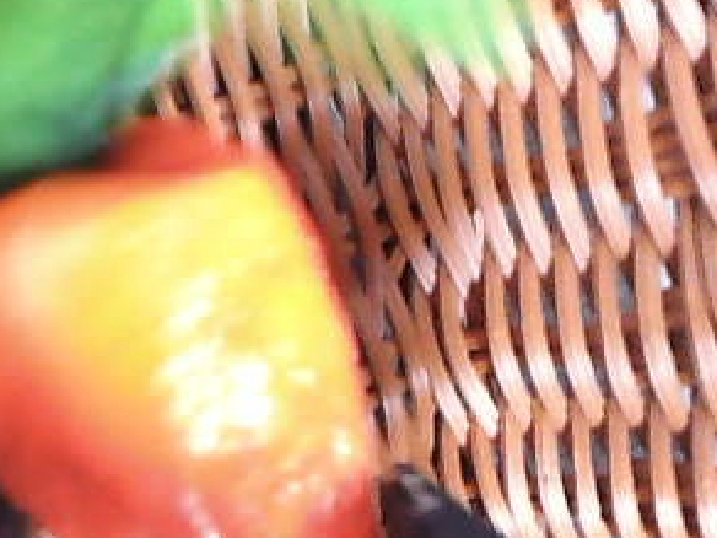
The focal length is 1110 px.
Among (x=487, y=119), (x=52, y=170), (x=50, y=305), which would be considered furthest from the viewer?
(x=487, y=119)

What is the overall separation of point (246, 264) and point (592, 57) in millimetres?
54

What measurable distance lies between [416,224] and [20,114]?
61 millimetres

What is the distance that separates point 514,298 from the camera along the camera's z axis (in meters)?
0.151

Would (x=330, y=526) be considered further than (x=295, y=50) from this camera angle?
No

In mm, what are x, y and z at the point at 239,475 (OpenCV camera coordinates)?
(-11, 19, 101)

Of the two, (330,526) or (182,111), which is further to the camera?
(182,111)

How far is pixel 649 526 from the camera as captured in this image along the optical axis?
5.81 inches

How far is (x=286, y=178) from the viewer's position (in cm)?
15.4

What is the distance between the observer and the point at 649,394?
0.142 meters

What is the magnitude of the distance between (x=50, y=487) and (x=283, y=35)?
7.6 cm

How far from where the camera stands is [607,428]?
147mm

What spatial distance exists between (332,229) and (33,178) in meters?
0.049

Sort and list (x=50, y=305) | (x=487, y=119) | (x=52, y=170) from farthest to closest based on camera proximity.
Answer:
1. (x=487, y=119)
2. (x=52, y=170)
3. (x=50, y=305)

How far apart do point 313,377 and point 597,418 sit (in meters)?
0.055

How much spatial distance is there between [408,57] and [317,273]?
0.048 m

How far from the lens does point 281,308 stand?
0.104m

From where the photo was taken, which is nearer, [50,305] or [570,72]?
[50,305]

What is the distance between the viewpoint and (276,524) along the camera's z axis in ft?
0.337

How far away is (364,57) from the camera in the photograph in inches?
6.11

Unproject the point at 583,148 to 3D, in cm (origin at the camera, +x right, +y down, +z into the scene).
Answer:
(2.6, -1.4, 13.8)

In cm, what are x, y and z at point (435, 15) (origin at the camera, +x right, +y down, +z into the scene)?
(0.9, -3.1, 13.7)

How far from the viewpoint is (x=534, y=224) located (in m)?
0.144
